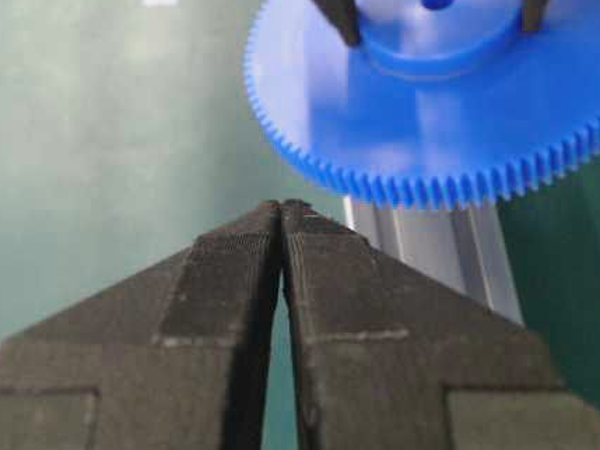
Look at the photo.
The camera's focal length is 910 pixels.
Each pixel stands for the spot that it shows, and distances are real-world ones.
1. Report the point-to-point distance between the spot at [421, 255] and the spot at [25, 245]. Reply in plain English.
It's about 6.9 inches.
2. Nearer to camera: the spot at [153, 429], or the spot at [189, 38]? Reply in plain English.
The spot at [153, 429], by the look of it.
3. Which sits further from the lens, the spot at [25, 245] or the spot at [527, 412]? Reply in plain English.
That would be the spot at [25, 245].
4. What distance separates the spot at [350, 206] from the camera? Reply in plain English.
15.1 inches.
5. Seen from the camera, which is farther off, the spot at [38, 398] or the spot at [421, 255]? Reply in plain English.
Farther: the spot at [421, 255]
6. Give me the direct distance from the spot at [38, 398] to the spot at [527, 412]. Reply in plain English.
They're about 1.6 inches apart.
